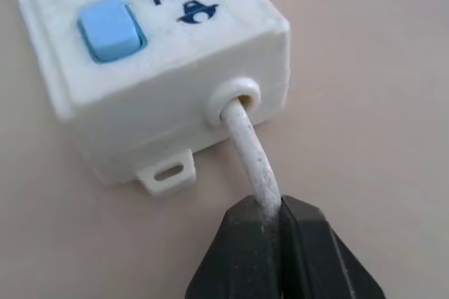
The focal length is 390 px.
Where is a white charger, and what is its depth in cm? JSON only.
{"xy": [152, 33], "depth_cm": 10.0}
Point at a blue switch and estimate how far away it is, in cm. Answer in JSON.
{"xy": [112, 35], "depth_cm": 9.6}
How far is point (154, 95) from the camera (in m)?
0.10
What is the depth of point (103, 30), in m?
0.10
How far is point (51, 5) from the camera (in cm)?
11.4
